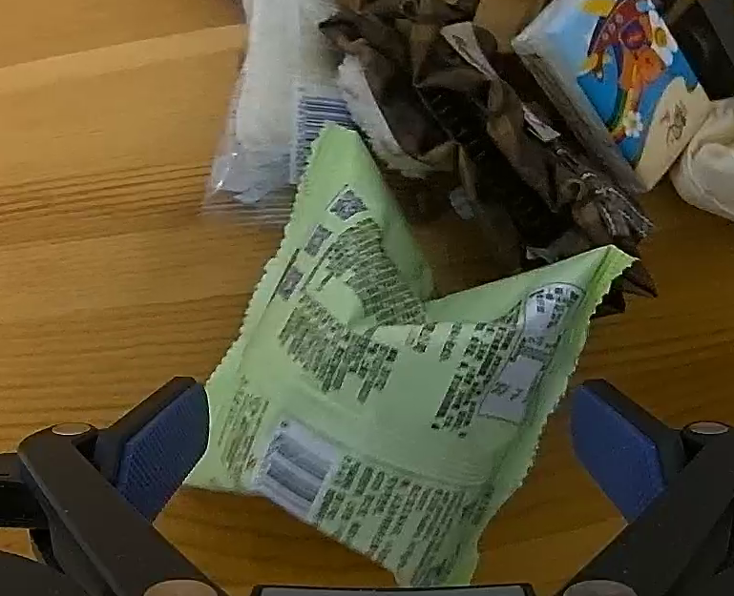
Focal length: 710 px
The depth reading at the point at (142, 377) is 23 centimetres.
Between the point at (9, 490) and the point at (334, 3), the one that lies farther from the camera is the point at (334, 3).
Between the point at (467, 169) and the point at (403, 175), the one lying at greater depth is the point at (403, 175).
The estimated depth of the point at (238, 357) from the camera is 21 centimetres.
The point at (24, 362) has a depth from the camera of 23 centimetres.
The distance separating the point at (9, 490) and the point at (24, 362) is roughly 16 centimetres.
